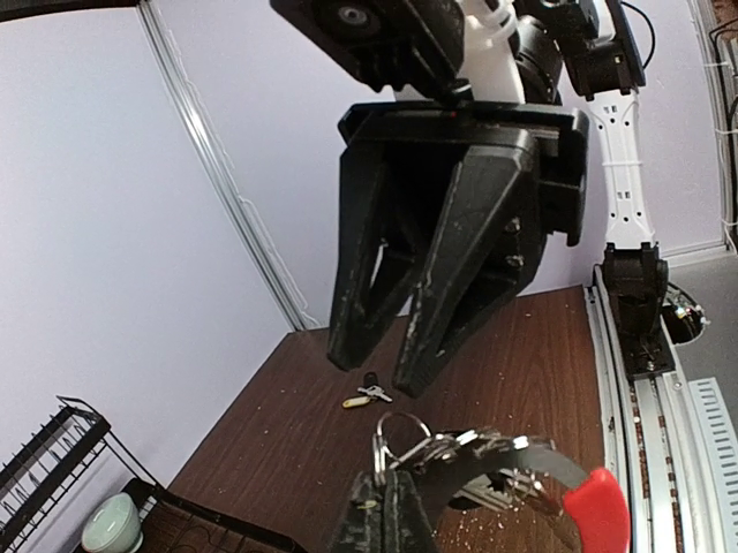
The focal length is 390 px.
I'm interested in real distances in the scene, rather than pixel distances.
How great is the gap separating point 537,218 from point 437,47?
0.249ft

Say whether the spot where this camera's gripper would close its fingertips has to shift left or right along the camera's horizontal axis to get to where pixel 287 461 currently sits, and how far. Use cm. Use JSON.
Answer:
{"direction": "left", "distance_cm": 14.6}

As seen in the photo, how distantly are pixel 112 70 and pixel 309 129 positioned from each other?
47.7 centimetres

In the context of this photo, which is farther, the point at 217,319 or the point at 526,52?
the point at 217,319

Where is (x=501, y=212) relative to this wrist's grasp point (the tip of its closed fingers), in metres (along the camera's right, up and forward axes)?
(0.034, 0.074, 0.013)

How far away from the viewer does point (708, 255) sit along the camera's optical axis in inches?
20.90

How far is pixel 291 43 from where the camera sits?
0.637 m

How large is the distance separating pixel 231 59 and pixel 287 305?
0.616 metres

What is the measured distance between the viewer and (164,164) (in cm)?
72.7

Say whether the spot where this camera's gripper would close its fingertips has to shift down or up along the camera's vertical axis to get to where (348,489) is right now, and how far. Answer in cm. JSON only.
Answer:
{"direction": "down", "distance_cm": 21.3}

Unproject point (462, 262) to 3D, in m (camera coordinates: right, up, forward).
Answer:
(0.023, 0.007, 0.108)

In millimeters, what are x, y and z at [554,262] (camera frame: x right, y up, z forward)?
(323, 49, 673)

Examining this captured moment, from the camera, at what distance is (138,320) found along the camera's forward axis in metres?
0.631

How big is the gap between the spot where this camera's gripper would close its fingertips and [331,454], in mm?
490

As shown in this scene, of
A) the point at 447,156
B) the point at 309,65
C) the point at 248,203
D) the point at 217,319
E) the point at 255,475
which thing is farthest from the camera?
the point at 248,203

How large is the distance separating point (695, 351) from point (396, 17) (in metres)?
0.548

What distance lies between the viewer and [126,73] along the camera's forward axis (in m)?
0.640

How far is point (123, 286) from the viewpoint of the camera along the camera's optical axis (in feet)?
2.012

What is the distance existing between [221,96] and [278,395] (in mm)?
661

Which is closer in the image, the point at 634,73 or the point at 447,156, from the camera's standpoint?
the point at 447,156

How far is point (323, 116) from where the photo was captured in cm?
70.5

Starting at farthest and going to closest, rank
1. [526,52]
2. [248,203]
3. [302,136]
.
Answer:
[248,203], [302,136], [526,52]

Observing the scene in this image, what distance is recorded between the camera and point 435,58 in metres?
0.088

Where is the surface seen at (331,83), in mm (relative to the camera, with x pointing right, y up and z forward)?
(-93, 387, 661)

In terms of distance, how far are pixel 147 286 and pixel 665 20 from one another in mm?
1029

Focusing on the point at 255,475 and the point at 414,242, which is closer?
the point at 414,242

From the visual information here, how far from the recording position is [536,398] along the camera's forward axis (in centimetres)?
47.7
